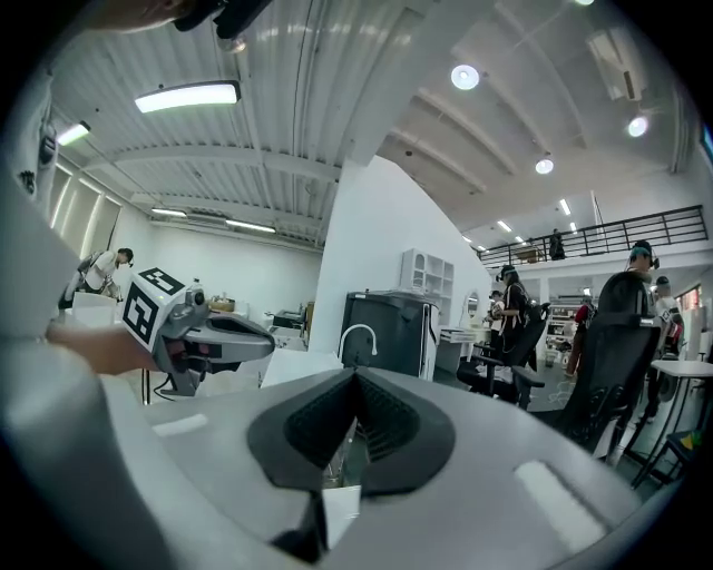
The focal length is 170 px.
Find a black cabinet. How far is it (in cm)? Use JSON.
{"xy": [383, 328], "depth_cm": 105.8}
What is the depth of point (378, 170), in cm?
246.0
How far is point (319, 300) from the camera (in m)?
1.433
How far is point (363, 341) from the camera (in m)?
1.142
